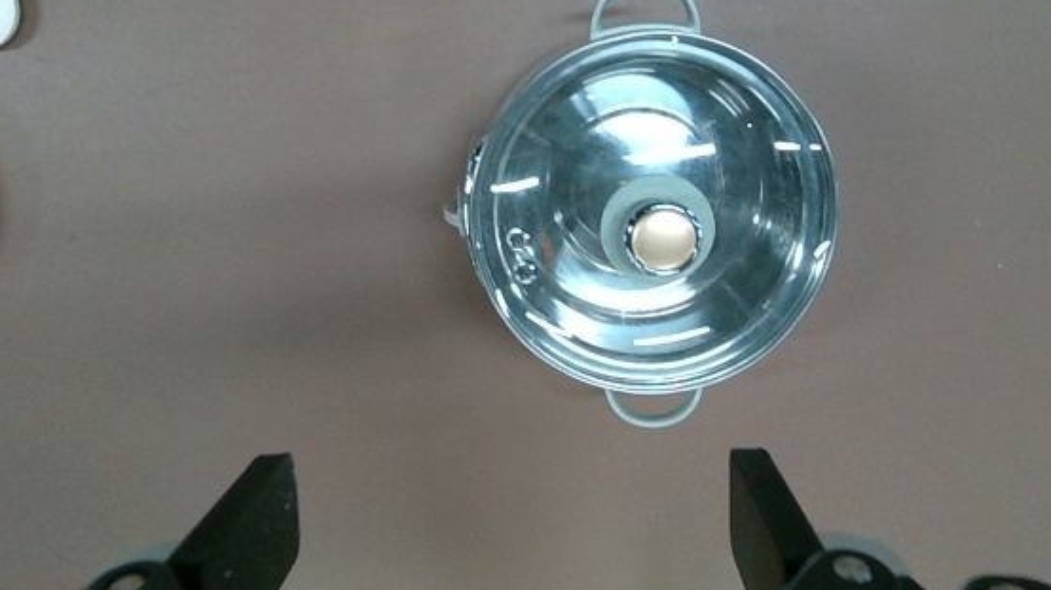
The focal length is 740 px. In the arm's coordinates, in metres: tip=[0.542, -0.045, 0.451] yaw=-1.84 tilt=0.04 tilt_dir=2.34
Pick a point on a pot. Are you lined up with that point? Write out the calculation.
Pot: pixel (651, 228)
Going straight down, the gripper lands at: (553, 196)
Gap right in the picture ≈ 0.067 m
Gap up in the picture ≈ -0.012 m
Picture right, in the arm's axes = (cos(yaw), sin(yaw)) = (cos(-1.84), sin(-1.84)) = (-0.266, -0.964)
Picture up, in the arm's axes = (-sin(yaw), cos(yaw)) = (0.964, -0.266)
Move = gap right × picture right + gap up × picture up = 0.067 × (-0.266, -0.964) + (-0.012) × (0.964, -0.266) = (-0.029, -0.061) m
Target = tip + move = (0.542, -0.045) + (-0.029, -0.061) = (0.513, -0.106) m
Length of the move = √((-0.029)² + (-0.061)²) = 0.068 m
Lined up (within 0.02 m)? 0.068 ≥ 0.02, so no
